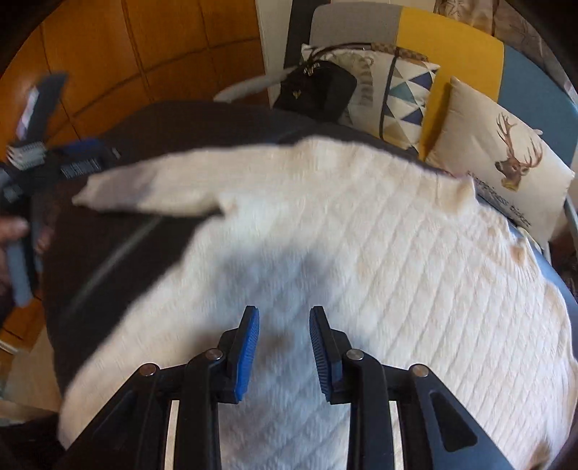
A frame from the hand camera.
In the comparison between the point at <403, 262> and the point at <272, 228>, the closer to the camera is the point at <403, 262>.
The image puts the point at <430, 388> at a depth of 2.1 in.
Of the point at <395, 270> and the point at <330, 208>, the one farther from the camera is the point at <330, 208>.
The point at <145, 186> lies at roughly 9.5 in from the camera.
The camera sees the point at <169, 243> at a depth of 7.9 in.
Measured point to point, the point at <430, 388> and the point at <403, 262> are 4.8 in apart.
